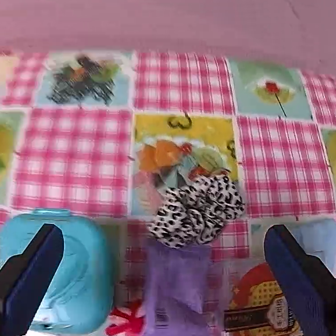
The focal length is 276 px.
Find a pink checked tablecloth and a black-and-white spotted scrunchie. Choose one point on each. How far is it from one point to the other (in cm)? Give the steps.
Pink checked tablecloth: pixel (73, 154), depth ≈ 28.4 cm
Black-and-white spotted scrunchie: pixel (195, 209), depth ≈ 23.7 cm
Gap in the image plane ≈ 13.4 cm
Depth gap = 28.4 − 23.7 = 4.7 cm
Distance = √(gap in the image plane² + depth gap²) = √(13.4² + 4.7²) = 14.2 cm
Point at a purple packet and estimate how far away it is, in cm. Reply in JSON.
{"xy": [175, 292], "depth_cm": 21.5}
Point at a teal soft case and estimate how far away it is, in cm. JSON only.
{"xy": [69, 273], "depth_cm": 15.7}
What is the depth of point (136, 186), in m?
0.28
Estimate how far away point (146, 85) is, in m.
0.33
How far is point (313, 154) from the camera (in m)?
0.31
